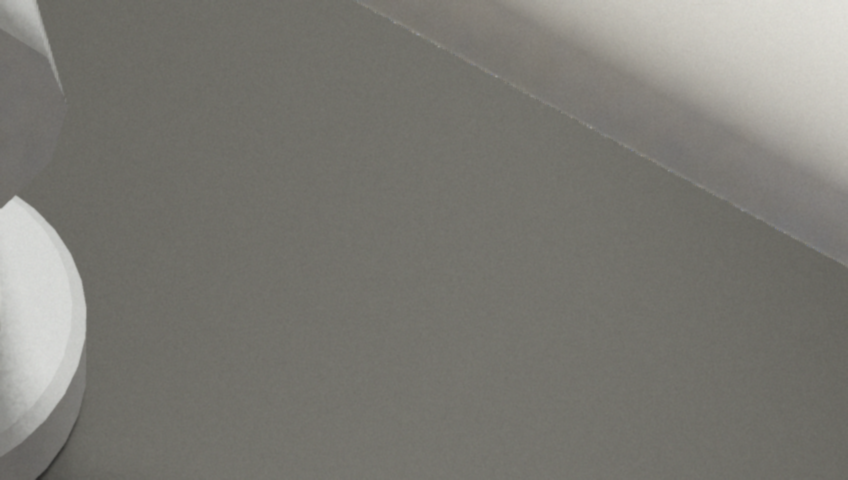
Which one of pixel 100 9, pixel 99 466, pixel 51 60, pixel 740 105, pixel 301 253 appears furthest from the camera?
pixel 100 9

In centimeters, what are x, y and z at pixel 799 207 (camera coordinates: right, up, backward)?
(6.4, 0.6, -37.3)

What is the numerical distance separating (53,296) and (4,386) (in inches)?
1.29

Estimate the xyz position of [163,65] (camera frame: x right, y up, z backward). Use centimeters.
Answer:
(-8.6, 5.8, -73.0)

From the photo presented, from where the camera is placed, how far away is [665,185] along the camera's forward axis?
0.727 m

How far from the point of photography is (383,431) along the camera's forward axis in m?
0.659

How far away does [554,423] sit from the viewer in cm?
66.8

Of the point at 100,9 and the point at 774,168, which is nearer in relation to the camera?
the point at 774,168

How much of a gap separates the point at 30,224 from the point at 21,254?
0.036 ft

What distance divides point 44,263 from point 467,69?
0.581 feet

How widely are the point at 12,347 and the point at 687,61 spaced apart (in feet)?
1.032

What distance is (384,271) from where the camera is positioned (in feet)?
2.274

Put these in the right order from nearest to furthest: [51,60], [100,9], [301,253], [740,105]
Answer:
1. [740,105]
2. [51,60]
3. [301,253]
4. [100,9]

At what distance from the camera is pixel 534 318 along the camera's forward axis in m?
0.690

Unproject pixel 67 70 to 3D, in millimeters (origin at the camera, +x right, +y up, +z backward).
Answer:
(-117, 56, -724)

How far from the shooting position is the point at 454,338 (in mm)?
682

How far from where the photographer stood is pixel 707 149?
0.367 metres

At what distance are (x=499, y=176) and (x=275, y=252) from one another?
81 millimetres

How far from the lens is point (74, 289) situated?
63.5 centimetres

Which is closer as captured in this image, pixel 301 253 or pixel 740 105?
pixel 740 105

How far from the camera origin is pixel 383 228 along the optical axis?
2.305 ft

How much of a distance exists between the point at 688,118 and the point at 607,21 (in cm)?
2.3

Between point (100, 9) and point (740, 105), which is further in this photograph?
point (100, 9)
